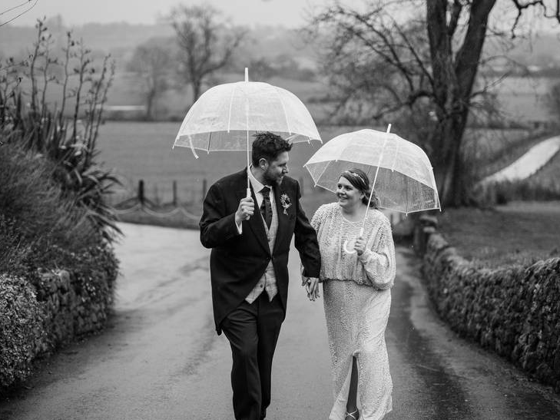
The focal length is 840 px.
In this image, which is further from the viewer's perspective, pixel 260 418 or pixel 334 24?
pixel 334 24

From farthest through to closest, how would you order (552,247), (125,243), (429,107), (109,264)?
(429,107) > (125,243) > (552,247) > (109,264)

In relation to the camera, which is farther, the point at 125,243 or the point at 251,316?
the point at 125,243

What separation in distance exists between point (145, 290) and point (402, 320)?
4892mm

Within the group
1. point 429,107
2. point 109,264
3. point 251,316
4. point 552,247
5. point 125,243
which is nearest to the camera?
point 251,316

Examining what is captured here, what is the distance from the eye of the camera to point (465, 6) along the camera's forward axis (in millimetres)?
24169

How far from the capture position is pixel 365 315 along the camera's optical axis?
21.2 ft

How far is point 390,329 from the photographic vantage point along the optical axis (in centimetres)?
1207

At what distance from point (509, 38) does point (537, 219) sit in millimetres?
5457

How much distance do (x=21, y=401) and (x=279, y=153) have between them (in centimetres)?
344

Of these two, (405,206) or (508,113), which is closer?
(405,206)

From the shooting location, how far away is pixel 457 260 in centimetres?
1345

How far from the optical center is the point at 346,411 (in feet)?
21.5

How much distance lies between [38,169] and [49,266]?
2.50 m

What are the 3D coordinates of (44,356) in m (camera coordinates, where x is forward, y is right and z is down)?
(9.24, -2.56, 1.59)

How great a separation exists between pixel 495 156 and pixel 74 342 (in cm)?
3679

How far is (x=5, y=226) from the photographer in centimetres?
984

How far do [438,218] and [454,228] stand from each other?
2.20 meters

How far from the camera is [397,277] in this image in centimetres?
1811

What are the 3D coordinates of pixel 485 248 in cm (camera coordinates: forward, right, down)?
(1527, 375, 70)

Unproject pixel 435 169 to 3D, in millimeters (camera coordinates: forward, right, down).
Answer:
(25770, 4765, -1251)

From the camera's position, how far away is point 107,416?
7.12 metres

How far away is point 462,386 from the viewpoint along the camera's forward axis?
8362mm
